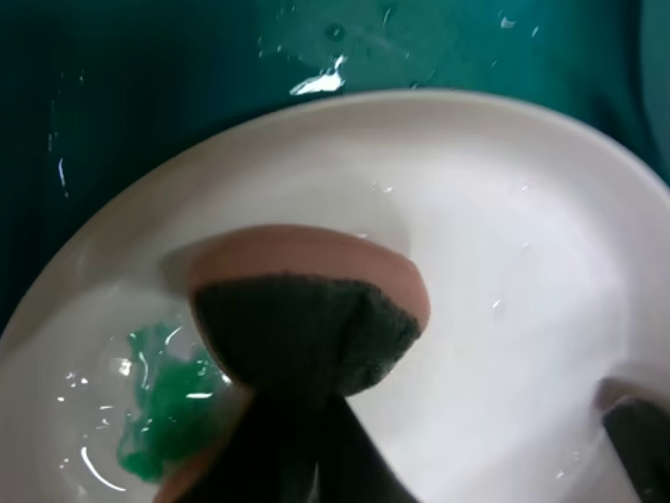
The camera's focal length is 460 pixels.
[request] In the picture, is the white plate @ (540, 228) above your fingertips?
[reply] yes
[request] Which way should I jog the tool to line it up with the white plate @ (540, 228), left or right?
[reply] right
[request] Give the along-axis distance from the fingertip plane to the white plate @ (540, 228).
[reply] 4 cm
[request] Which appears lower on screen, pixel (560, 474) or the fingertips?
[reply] pixel (560, 474)
